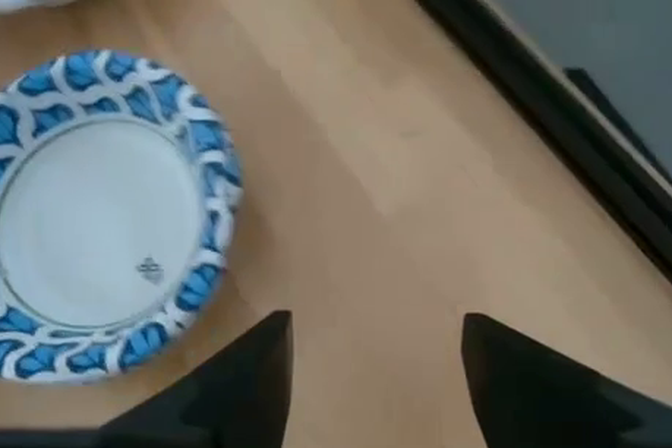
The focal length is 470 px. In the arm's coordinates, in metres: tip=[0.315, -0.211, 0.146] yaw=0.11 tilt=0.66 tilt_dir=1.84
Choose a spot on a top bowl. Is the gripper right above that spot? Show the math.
Top bowl: pixel (72, 198)
Going straight down, the gripper lands at: (379, 375)
Offset right in the image ≈ -0.177 m
Offset up in the image ≈ 0.100 m
Image right, in the arm's axes = (cos(yaw), sin(yaw)) = (cos(0.11), sin(0.11)) = (0.994, 0.110)
Image up, in the arm's axes = (-sin(yaw), cos(yaw)) = (-0.110, 0.994)
Move = offset right × image right + offset up × image up = -0.177 × (0.994, 0.110) + 0.100 × (-0.110, 0.994) = (-0.187, 0.080) m
Goal = tip + move = (0.315, -0.211) + (-0.187, 0.080) = (0.128, -0.131) m
Distance to move = √((-0.187)² + 0.080²) = 0.203 m
Lined up (within 0.02 m)? 0.203 ≥ 0.02, so no
